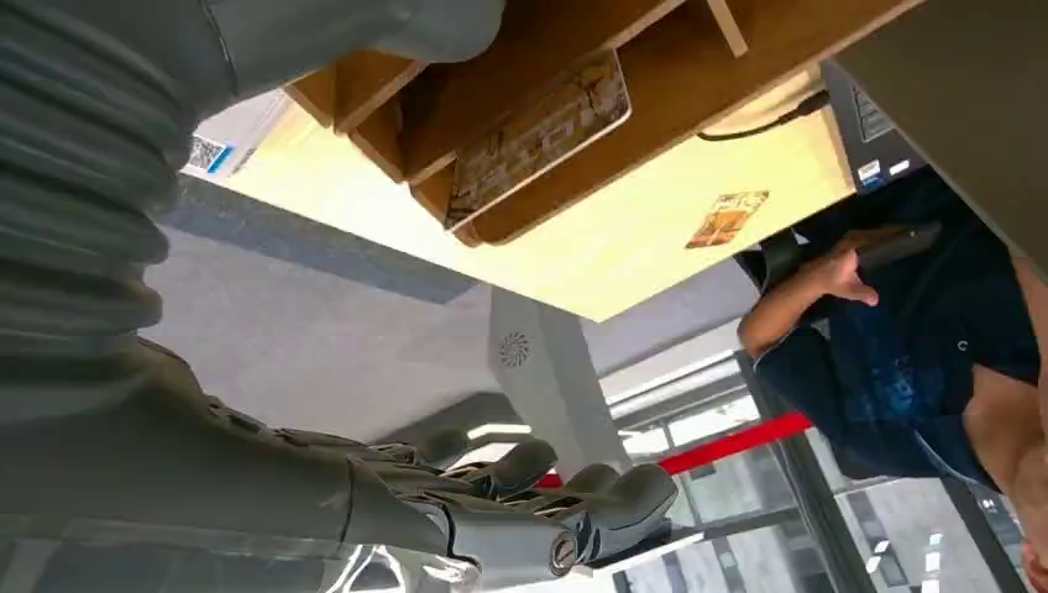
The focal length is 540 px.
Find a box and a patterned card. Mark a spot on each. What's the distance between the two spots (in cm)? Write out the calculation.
Box: pixel (371, 85), depth ~ 15.7 cm
Patterned card: pixel (538, 127), depth ~ 14.2 cm
Difference across the image ~ 5.2 cm
Depth difference = 15.7 - 14.2 = 1.5 cm
Distance = sqrt(difference across the image**2 + depth difference**2) = sqrt(5.2**2 + 1.5**2) = 5.4 cm
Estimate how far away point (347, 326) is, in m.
2.051
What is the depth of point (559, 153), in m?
0.128
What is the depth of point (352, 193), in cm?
35.0
